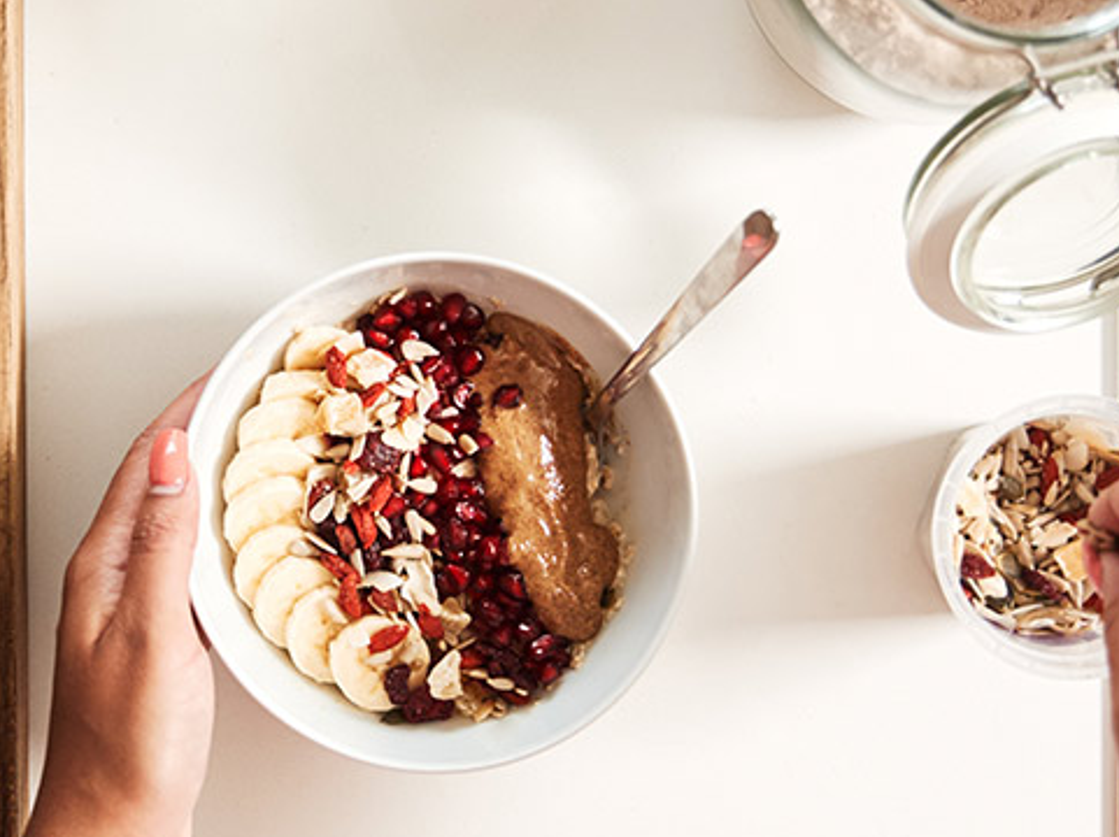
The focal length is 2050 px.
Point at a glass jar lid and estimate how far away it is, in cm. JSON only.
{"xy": [1073, 198], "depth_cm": 65.2}
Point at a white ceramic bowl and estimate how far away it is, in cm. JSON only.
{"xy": [629, 505], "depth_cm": 66.3}
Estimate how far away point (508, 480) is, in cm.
65.4
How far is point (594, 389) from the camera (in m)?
0.660
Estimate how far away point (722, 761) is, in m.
0.691
